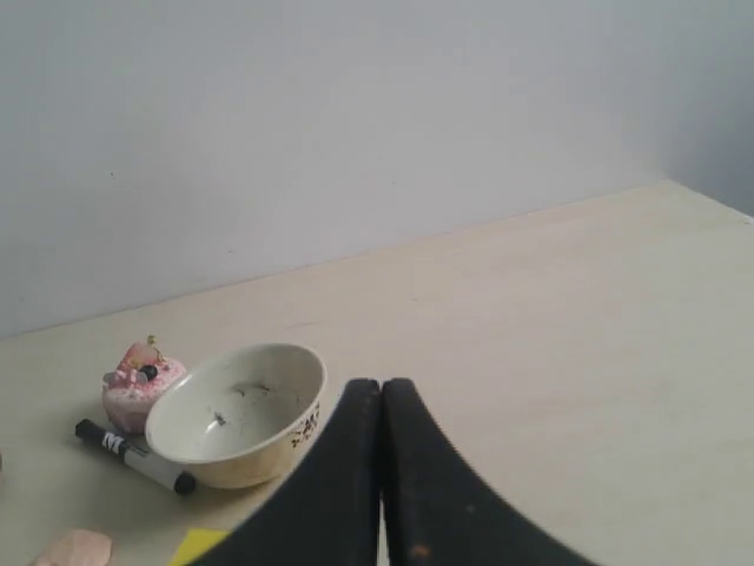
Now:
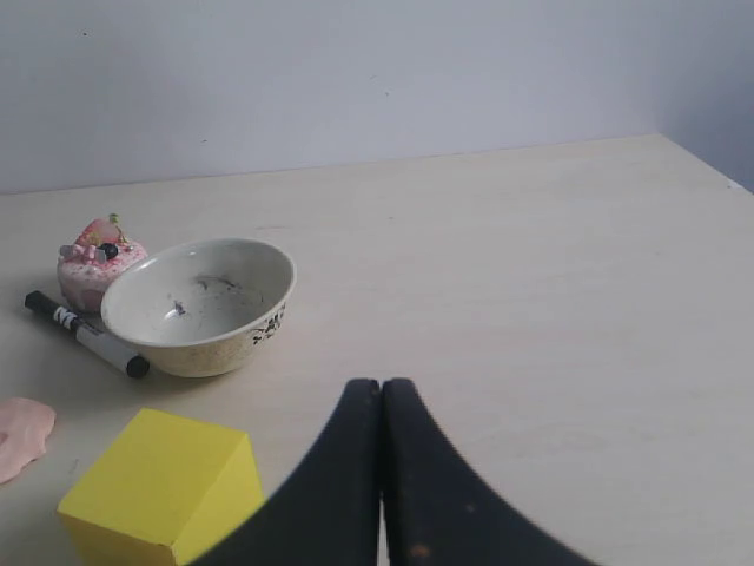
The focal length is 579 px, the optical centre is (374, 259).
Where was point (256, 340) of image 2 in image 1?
[295, 443]
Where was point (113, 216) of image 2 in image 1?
[151, 338]
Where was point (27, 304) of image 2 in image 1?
[78, 434]
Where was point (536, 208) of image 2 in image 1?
[555, 270]
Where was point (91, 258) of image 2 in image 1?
[133, 382]
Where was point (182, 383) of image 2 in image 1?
[228, 496]
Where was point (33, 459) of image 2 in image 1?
out of view
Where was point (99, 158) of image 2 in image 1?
[135, 281]
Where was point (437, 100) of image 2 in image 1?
[443, 181]
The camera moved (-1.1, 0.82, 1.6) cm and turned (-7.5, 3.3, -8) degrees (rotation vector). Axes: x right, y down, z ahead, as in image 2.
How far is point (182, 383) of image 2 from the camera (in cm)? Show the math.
Same point in image 1: (228, 496)
Lens distortion: small
With the camera's turn undone = (228, 496) rotated by (7.5, -3.3, 8) degrees = (173, 391)
Parallax in x = 173 - 182 = -9 px, too small to triangulate
Estimated depth ~ 38.9 cm
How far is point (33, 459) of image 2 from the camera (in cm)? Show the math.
Same point in image 1: out of view, so can't triangulate
Estimated depth ~ 33.6 cm
